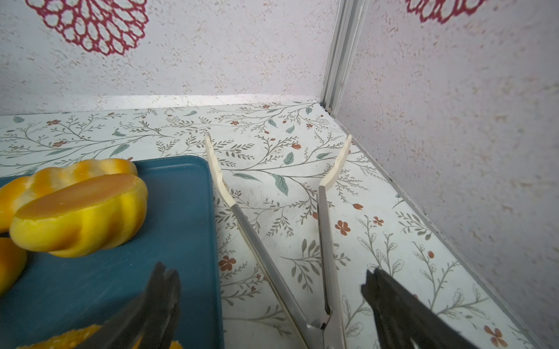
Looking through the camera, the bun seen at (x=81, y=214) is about 13.4 cm away.
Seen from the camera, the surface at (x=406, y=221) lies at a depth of 23.1 cm.
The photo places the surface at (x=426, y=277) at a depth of 18.6 cm.
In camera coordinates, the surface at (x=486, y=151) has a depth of 22.6 cm.
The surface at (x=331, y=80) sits 47.9 cm from the camera.
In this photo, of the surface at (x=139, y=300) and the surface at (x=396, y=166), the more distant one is the surface at (x=396, y=166).
